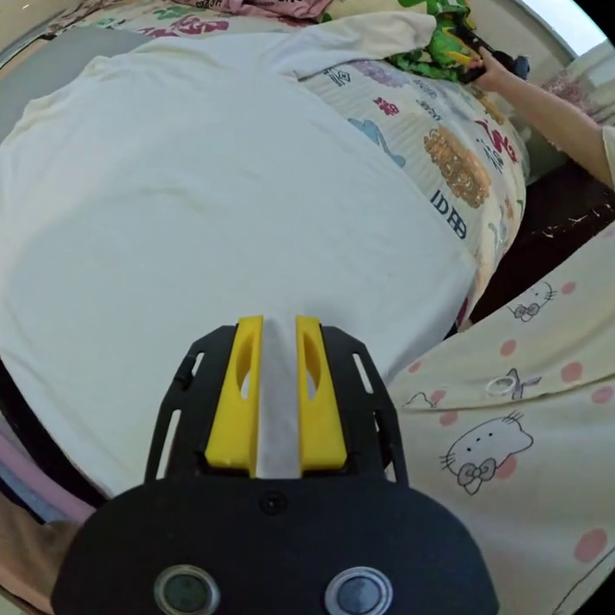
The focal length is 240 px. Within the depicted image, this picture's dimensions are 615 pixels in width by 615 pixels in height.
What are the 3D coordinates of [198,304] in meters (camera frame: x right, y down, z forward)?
(-0.098, -0.003, 0.203)

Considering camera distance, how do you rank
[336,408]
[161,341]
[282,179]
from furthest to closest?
[282,179] > [161,341] > [336,408]

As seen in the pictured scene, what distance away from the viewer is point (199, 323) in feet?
0.659

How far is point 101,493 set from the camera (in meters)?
0.140

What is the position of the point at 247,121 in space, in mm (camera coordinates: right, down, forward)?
(-70, -237, 247)

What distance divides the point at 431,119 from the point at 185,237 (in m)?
0.541

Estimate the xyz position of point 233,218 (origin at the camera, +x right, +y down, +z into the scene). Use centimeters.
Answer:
(-7.2, -9.0, 22.4)

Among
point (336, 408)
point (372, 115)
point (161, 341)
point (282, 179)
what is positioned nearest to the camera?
point (336, 408)

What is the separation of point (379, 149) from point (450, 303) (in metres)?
0.237

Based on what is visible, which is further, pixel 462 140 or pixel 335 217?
pixel 462 140

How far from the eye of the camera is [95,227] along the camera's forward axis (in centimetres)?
17.8

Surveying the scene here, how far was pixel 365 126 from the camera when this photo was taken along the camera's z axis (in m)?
0.313

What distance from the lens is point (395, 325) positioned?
0.257m

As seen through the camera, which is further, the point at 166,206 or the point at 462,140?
the point at 462,140

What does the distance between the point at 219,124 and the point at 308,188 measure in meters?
0.143

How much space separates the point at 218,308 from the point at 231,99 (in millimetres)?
291

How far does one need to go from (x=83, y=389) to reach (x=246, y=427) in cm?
21.5

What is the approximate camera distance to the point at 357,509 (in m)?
0.044

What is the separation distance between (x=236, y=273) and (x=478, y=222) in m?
0.428

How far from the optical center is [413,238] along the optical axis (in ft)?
0.941

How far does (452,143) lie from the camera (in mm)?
391

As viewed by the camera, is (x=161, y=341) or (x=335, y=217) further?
(x=335, y=217)

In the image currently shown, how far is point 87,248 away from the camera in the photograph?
17.4 cm
